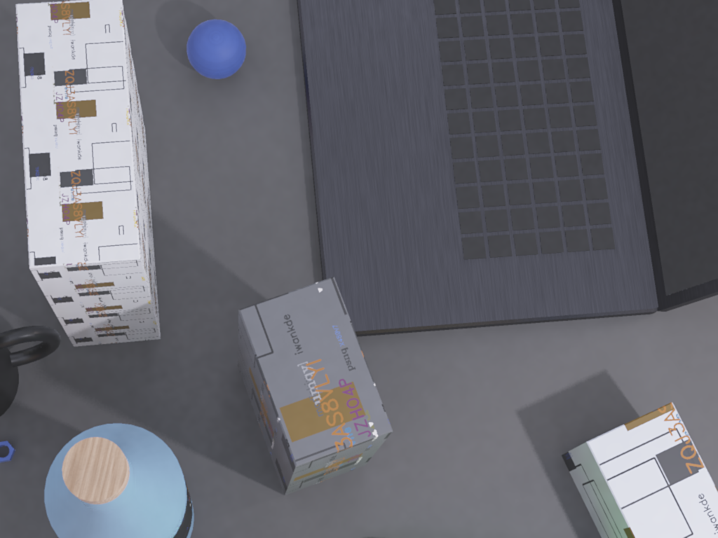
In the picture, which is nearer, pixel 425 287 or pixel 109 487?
pixel 109 487

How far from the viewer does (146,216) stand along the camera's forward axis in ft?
2.942

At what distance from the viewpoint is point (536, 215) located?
1008mm

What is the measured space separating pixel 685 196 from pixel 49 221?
17.97 inches

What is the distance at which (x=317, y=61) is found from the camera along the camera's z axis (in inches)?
40.28

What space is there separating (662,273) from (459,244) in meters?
0.147

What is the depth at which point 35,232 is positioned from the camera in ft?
2.494

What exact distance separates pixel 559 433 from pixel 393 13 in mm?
333

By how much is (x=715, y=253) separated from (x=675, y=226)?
0.043 meters

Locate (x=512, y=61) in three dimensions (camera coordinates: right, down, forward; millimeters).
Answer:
(114, -155, 1037)

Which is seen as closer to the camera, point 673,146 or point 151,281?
point 151,281

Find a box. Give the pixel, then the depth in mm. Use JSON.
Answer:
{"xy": [86, 171], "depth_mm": 771}

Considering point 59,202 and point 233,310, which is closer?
point 59,202

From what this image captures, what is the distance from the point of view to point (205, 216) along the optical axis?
3.276 ft

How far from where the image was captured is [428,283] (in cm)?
98.8

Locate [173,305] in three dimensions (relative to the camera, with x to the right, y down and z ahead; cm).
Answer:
(-13.1, 2.6, 98.0)

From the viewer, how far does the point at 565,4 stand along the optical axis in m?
1.051

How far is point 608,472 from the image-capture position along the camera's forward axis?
2.960ft
